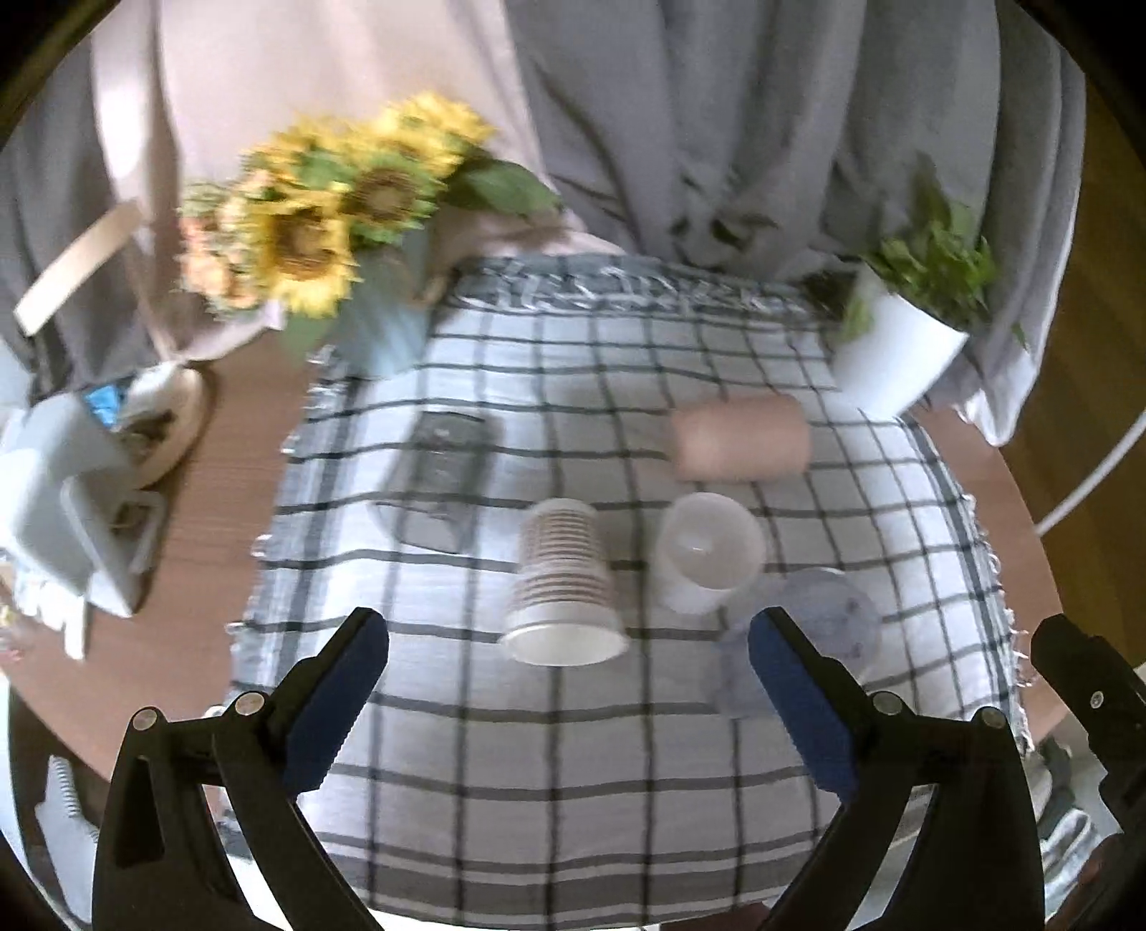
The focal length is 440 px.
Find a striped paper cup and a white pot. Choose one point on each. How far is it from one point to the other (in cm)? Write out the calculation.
Striped paper cup: at (563, 581), depth ≈ 24.7 cm
White pot: at (902, 336), depth ≈ 32.9 cm
Offset in the image plane ≈ 39.5 cm
Depth offset = 32.9 - 24.7 = 8.2 cm
Straight-line distance = √(offset in the image plane² + depth offset²) = √(39.5² + 8.2²) = 40.3 cm
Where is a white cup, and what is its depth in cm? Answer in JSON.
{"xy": [705, 552], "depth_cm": 26.0}
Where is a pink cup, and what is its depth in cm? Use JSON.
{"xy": [740, 439], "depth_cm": 32.3}
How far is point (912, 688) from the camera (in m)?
0.254
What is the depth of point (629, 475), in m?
0.368
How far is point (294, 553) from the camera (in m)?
0.313
